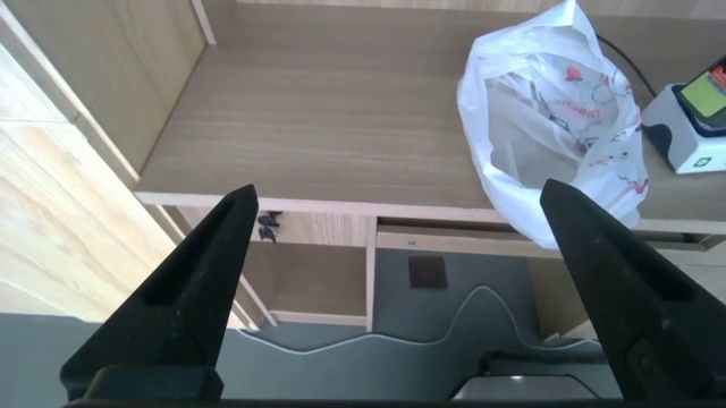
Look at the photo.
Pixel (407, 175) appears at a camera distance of 501 mm.
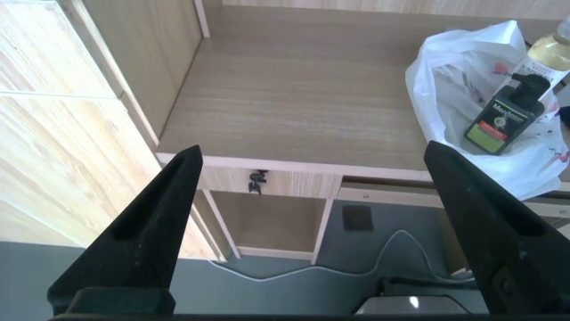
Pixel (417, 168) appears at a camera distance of 475 mm.
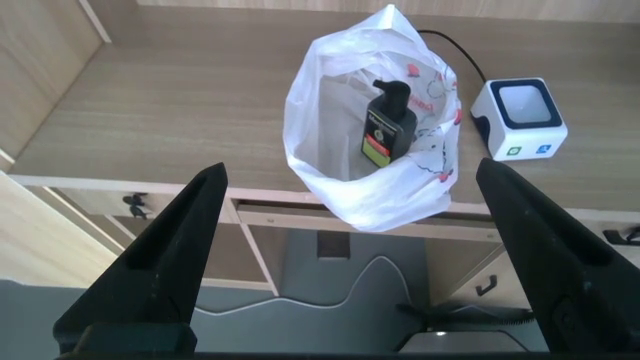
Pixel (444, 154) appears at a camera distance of 435 mm.
